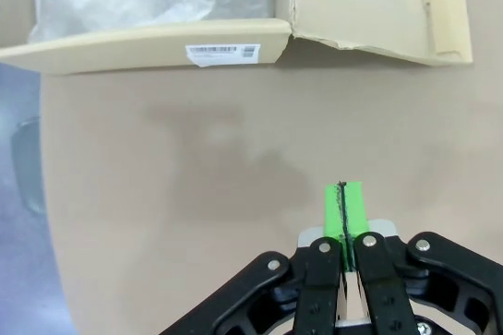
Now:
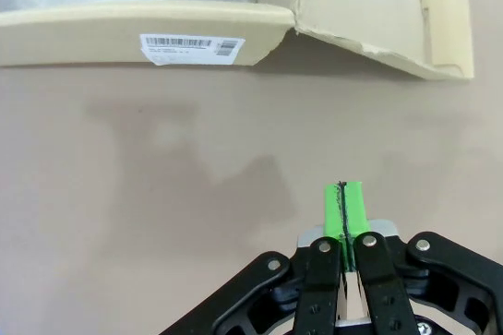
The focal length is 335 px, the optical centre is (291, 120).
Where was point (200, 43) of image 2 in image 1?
[229, 49]
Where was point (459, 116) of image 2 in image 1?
[466, 98]
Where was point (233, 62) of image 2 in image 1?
[257, 61]
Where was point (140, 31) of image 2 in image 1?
[185, 44]
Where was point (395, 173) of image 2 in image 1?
[406, 150]
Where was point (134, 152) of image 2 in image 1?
[184, 136]
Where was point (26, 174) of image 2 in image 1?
[95, 158]
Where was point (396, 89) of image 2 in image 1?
[403, 75]
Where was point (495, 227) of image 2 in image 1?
out of view
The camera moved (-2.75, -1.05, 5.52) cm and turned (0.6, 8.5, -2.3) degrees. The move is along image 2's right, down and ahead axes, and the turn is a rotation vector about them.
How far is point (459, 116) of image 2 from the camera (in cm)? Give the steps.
In image 1: (466, 98)
Lens distortion: too large to triangulate
Depth ≈ 32.6 cm
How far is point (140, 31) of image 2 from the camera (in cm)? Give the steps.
In image 1: (185, 44)
Lens distortion: too large to triangulate
Depth ≈ 13.2 cm
